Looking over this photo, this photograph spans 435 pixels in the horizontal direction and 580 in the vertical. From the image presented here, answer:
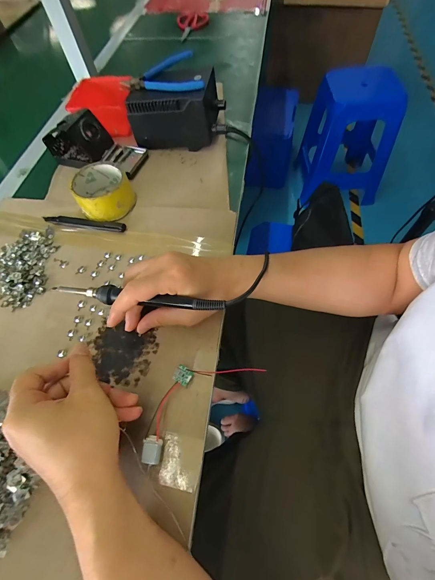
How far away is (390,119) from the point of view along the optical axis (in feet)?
3.863

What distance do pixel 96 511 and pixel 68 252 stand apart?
32.9 centimetres

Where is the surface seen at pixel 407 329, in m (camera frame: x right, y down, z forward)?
(0.211, 0.043, 0.307)

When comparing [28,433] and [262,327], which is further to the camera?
[262,327]

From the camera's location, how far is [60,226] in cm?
43.2

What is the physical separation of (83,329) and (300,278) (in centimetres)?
27.7

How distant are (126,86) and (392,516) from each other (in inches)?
27.15

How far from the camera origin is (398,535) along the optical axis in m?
0.260

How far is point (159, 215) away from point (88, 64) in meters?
0.509

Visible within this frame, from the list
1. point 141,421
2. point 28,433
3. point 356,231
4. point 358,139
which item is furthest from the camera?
point 358,139

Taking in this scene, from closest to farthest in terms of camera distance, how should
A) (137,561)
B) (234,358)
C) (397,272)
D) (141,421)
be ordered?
(137,561) < (141,421) < (397,272) < (234,358)

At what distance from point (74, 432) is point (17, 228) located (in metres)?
0.374

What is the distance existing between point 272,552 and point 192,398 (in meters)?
0.215

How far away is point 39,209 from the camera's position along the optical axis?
1.503ft

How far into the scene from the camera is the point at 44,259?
1.324ft

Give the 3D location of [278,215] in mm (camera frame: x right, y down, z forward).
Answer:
(355, -429, 1598)

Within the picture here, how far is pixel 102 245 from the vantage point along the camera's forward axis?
0.410m

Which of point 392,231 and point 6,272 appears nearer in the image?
point 6,272

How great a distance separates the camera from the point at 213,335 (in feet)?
1.094

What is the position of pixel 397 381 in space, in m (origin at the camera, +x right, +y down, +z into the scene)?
(0.200, 0.102, 0.308)

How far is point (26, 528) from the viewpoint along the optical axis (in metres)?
0.255

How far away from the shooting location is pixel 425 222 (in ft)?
2.608

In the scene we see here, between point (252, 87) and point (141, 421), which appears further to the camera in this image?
point (252, 87)
